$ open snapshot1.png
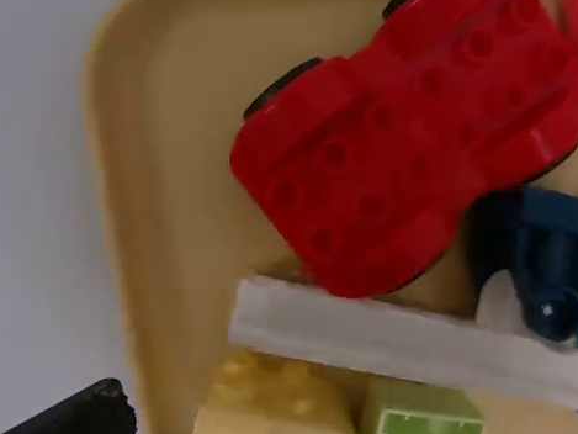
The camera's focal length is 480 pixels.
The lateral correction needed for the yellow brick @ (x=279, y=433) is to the left.
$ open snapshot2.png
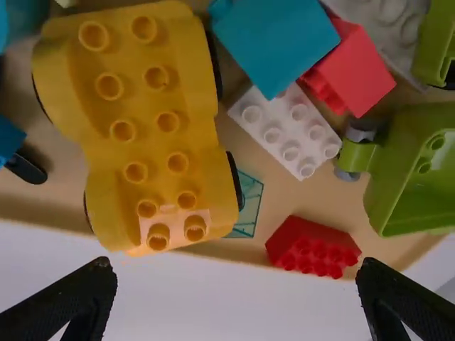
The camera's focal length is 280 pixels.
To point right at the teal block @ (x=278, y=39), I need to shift 1.5 centimeters to the right and 7.2 centimeters up.
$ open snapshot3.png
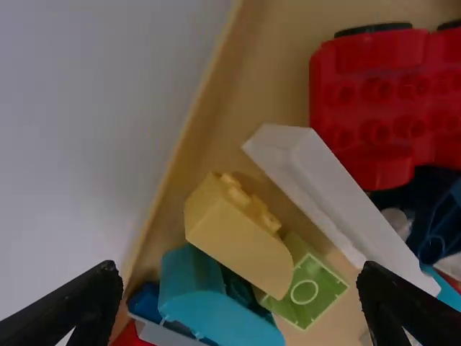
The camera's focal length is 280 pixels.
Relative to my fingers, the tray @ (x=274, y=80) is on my right.
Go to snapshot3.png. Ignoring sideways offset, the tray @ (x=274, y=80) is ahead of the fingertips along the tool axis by 5.3 centimeters.
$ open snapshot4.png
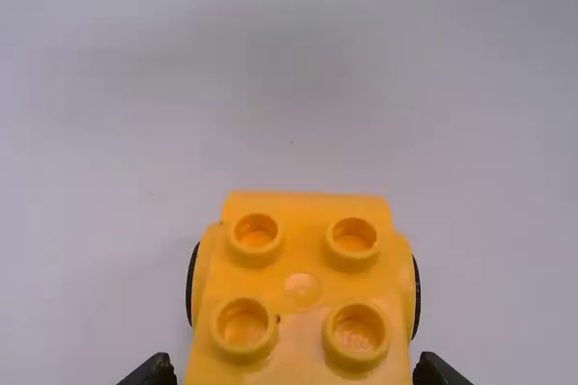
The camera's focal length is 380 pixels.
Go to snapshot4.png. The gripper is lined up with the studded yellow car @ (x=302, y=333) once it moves 0.2 centimeters to the right and 3.3 centimeters up.
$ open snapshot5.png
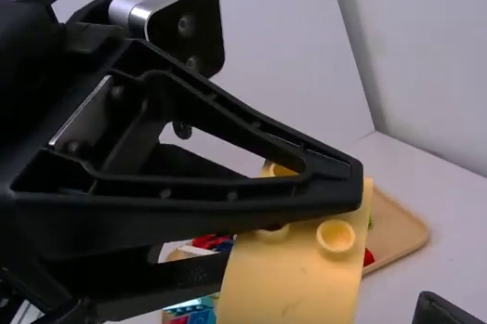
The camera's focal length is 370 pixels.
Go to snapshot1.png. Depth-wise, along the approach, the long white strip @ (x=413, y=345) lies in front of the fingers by 3.3 centimeters.
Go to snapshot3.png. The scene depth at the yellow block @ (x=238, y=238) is 10.1 centimeters.
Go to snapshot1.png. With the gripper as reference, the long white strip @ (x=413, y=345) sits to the right.
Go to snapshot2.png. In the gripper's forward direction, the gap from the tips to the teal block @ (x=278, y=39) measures 3.6 centimeters.
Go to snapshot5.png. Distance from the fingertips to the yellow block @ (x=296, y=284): 1.7 centimeters.
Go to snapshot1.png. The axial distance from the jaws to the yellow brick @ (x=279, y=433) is 1.5 centimeters.
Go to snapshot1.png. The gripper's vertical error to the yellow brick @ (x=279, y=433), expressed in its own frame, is 2.4 centimeters down.
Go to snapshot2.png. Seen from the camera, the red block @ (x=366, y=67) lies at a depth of 10.4 centimeters.
